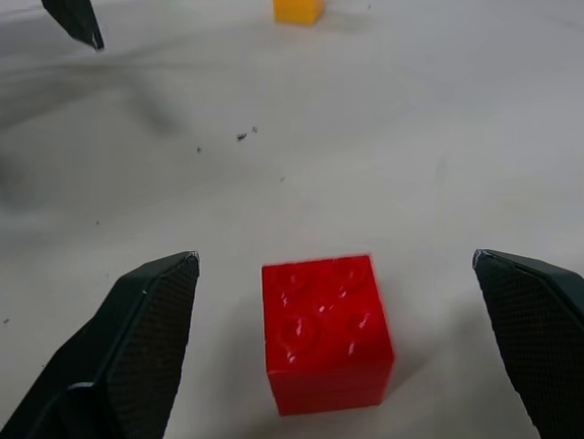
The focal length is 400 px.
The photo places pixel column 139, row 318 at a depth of 6.7cm.
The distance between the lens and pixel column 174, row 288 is 8.3cm.
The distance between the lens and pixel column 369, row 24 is 27.3cm.
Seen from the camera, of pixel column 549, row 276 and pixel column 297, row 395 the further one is pixel column 297, row 395.
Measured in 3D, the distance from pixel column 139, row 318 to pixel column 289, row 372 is 3.6cm.
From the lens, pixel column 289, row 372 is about 8.7cm away.
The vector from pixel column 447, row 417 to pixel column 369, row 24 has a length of 25.1cm.
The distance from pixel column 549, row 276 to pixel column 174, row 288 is 7.3cm.
